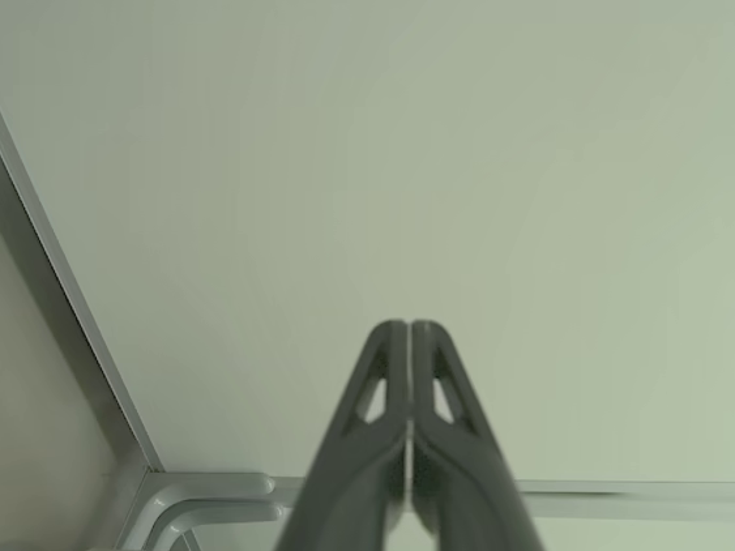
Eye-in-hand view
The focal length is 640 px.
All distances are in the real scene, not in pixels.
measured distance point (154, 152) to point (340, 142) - 180mm
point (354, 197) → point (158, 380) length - 364mm
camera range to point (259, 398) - 791mm
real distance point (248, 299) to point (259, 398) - 154mm
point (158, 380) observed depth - 793mm
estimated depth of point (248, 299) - 705mm
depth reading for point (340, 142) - 593mm
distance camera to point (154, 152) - 618mm
